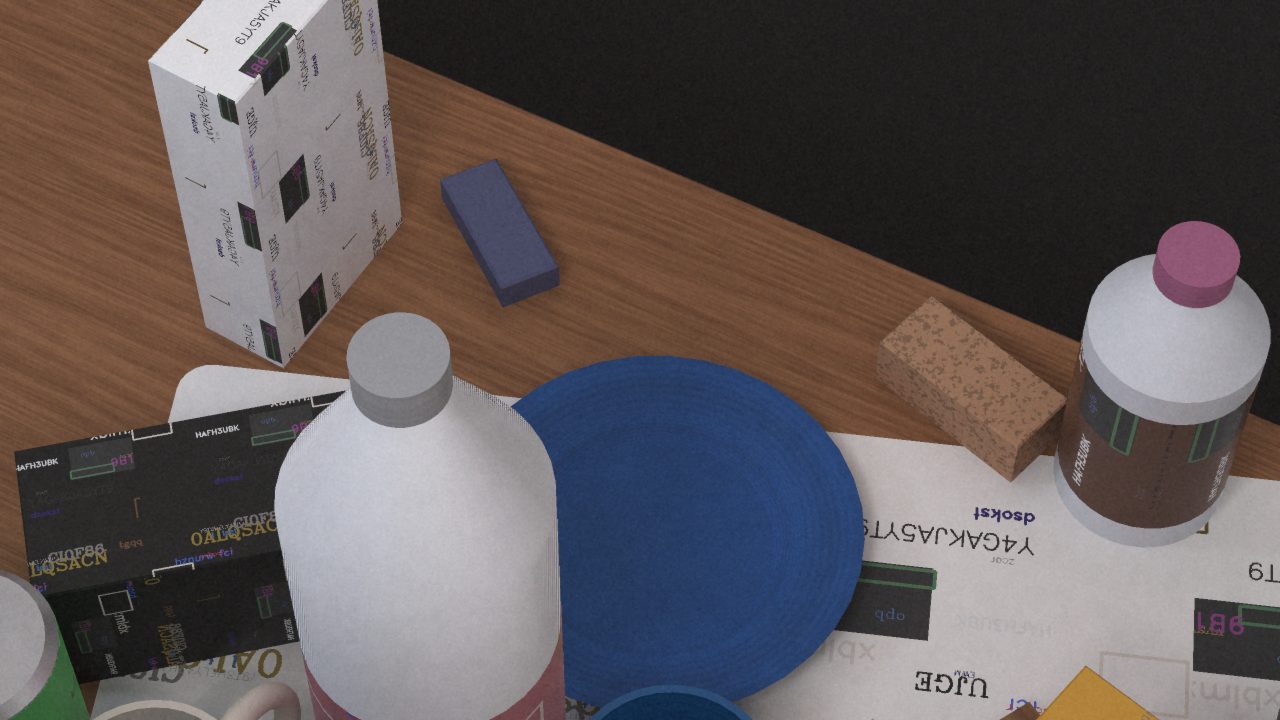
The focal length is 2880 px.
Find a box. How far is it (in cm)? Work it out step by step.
Position in the image: (163, 538)
Edges: (176, 422), (219, 656)
Apparent span = sqrt((219 - 176)^2 + (656 - 422)^2) = 238 px
True span: about 9.5 cm
Distance from the camera = focal length * true span / apparent span = 2880 * 9.5 / 238 = 115.0 cm
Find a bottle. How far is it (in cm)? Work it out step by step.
Position in the image: (1161, 390)
Edges: (1076, 361), (1250, 405)
Apparent span = sqrt((1250 - 1076)^2 + (405 - 361)^2) = 179 px
True span: about 6.7 cm
Distance from the camera = focal length * true span / apparent span = 2880 * 6.7 / 179 = 107.8 cm
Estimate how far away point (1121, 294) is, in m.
1.078
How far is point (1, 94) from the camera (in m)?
1.288
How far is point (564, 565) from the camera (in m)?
1.147
